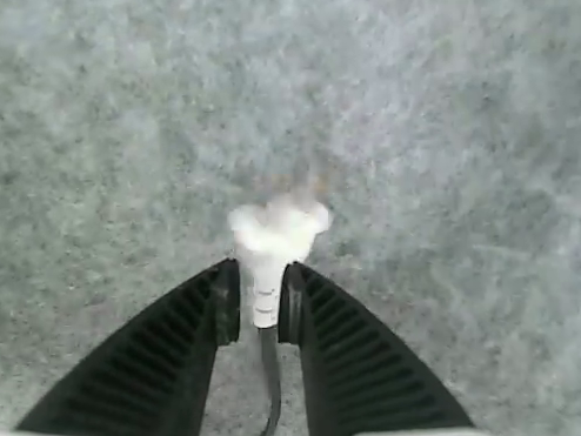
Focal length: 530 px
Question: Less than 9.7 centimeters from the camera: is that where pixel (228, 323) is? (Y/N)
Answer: N

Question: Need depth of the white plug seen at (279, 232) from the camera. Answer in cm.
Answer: about 14.2 centimeters

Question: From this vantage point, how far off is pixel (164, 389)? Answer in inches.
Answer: about 3.6 inches

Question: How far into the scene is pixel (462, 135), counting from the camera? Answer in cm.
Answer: about 13.8 centimeters

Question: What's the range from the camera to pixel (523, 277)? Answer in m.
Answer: about 0.162 meters

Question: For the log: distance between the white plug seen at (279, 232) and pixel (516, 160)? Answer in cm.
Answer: about 6.7 centimeters

